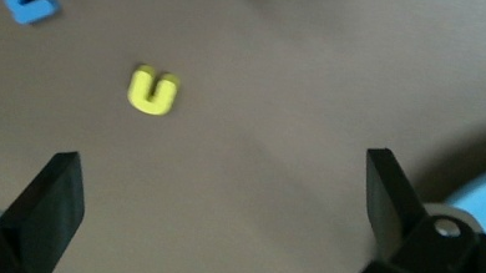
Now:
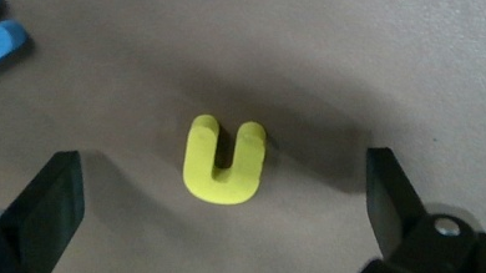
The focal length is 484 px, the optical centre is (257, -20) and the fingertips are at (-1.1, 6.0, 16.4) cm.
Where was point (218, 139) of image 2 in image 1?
[151, 79]
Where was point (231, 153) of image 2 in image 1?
[157, 88]
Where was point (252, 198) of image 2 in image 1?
[165, 114]
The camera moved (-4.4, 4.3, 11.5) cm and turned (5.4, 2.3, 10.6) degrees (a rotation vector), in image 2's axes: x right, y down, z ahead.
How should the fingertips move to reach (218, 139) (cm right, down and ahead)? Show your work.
In image 1: (151, 79)
Lens distortion: small
Corrected for the turn = (151, 79) rotated by (-5.4, -2.3, -10.6) degrees = (153, 149)
Disparity in x = 153 - 218 = -65 px
Pixels from centre = 153 - 257 = -104 px
Depth = (focal length * move right - pixels from centre * move ahead) / disparity = (484 * (-4.4) - (-104) * 11.5) / (-65) = (-2129.6 - (-1196)) / (-65) = -933.6 / (-65) = 14.4 cm
Right of the camera = (x - centre x) * depth / focal length = (218 - 257) * 14.4 / 484 = -1.2 cm
Down from the camera = (y - centre y) * depth / focal length = (139 - (-20)) * 14.4 / 484 = 4.7 cm
From the fingertips = (right, down, depth) - fingertips = (-1.2, 4.7, 14.4) - (-1.1, 6.0, 16.4) = (-0.1, -1.3, -2.0) cm
Would the fingertips close on that exact spot? maybe
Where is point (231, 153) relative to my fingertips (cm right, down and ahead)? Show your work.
In image 1: (157, 88)
Lens distortion: small
Corrected for the turn = (157, 88) rotated by (-5.4, -2.3, -10.6) degrees = (160, 157)
Disparity in x = 160 - 231 = -71 px
Pixels from centre = 160 - 257 = -97 px
Depth = (focal length * move right - pixels from centre * move ahead) / disparity = (484 * (-4.4) - (-97) * 11.5) / (-71) = (-2129.6 - (-1115.5)) / (-71) = -1014.1 / (-71) = 14.3 cm
Right of the camera = (x - centre x) * depth / focal length = (231 - 257) * 14.3 / 484 = -0.8 cm
Down from the camera = (y - centre y) * depth / focal length = (153 - (-20)) * 14.3 / 484 = 5.1 cm
From the fingertips = (right, down, depth) - fingertips = (-0.8, 5.1, 14.3) - (-1.1, 6.0, 16.4) = (0.3, -0.9, -2.1) cm
Would the fingertips close on that exact spot? maybe
